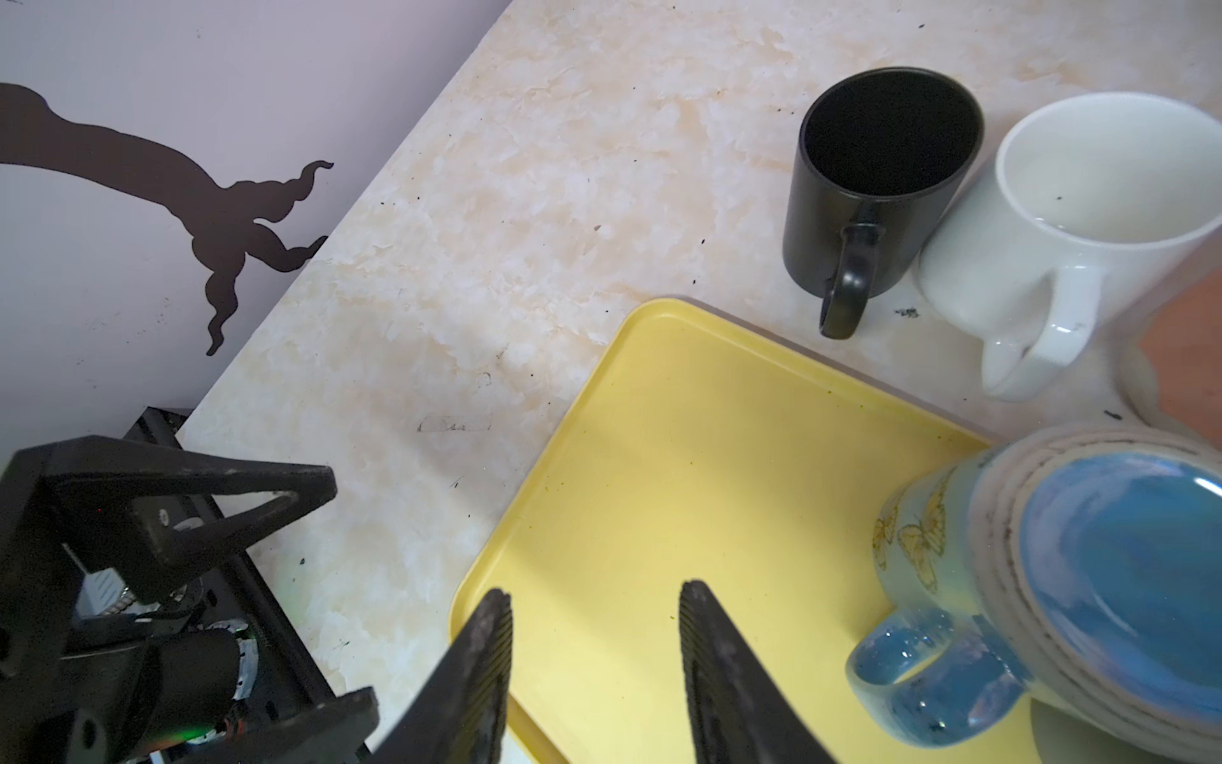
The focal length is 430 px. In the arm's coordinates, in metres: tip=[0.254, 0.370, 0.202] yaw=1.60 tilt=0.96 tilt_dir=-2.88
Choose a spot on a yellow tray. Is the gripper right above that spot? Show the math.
Yellow tray: at (723, 463)
Where the gripper would land: (687, 592)
Offset right in the picture ≈ 0.030 m
Offset up in the picture ≈ 0.069 m
Picture right, in the arm's axes = (cos(yaw), sin(yaw)) = (cos(1.60), sin(1.60)) = (-0.029, 1.000)
Picture up, in the arm's axes = (-sin(yaw), cos(yaw)) = (-1.000, -0.029)
Move = offset right * picture right + offset up * picture up = 0.030 * (-0.029, 1.000) + 0.069 * (-1.000, -0.029) = (-0.070, 0.028) m
Goal = tip + move = (0.254, 0.370) + (-0.070, 0.028) = (0.184, 0.398) m
Distance to move = sqrt((-0.070)^2 + 0.028^2) = 0.075 m
Lined up (within 0.02 m)? 0.075 >= 0.02, so no
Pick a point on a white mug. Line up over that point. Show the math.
White mug: at (1096, 202)
Where the gripper would land: (687, 592)
Offset right in the picture ≈ 0.256 m
Offset up in the picture ≈ 0.188 m
Picture right, in the arm's axes = (cos(yaw), sin(yaw)) = (cos(1.60), sin(1.60)) = (-0.029, 1.000)
Picture up, in the arm's axes = (-sin(yaw), cos(yaw)) = (-1.000, -0.029)
Move = offset right * picture right + offset up * picture up = 0.256 * (-0.029, 1.000) + 0.188 * (-1.000, -0.029) = (-0.195, 0.251) m
Goal = tip + move = (0.254, 0.370) + (-0.195, 0.251) = (0.059, 0.621) m
Distance to move = sqrt((-0.195)^2 + 0.251^2) = 0.318 m
Lined up before the move (within 0.02 m)? 0.318 >= 0.02, so no
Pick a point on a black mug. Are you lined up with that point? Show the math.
Black mug: at (893, 131)
Where the gripper would land: (687, 592)
Offset right in the picture ≈ 0.148 m
Offset up in the picture ≈ 0.221 m
Picture right, in the arm's axes = (cos(yaw), sin(yaw)) = (cos(1.60), sin(1.60)) = (-0.029, 1.000)
Picture up, in the arm's axes = (-sin(yaw), cos(yaw)) = (-1.000, -0.029)
Move = offset right * picture right + offset up * picture up = 0.148 * (-0.029, 1.000) + 0.221 * (-1.000, -0.029) = (-0.225, 0.142) m
Goal = tip + move = (0.254, 0.370) + (-0.225, 0.142) = (0.029, 0.512) m
Distance to move = sqrt((-0.225)^2 + 0.142^2) = 0.266 m
Lined up (within 0.02 m)? 0.266 >= 0.02, so no
